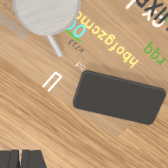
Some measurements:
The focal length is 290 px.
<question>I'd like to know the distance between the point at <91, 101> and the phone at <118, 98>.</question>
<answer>Around 4.4 cm</answer>
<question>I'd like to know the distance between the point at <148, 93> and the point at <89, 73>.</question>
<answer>Around 10.3 cm</answer>
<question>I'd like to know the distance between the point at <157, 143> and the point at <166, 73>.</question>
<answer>Around 13.5 cm</answer>
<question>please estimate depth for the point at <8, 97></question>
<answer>Around 47.5 cm</answer>
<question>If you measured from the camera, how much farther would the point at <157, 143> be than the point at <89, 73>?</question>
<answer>Around 7.8 cm</answer>
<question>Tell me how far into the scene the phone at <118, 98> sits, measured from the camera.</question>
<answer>Around 48.5 cm</answer>
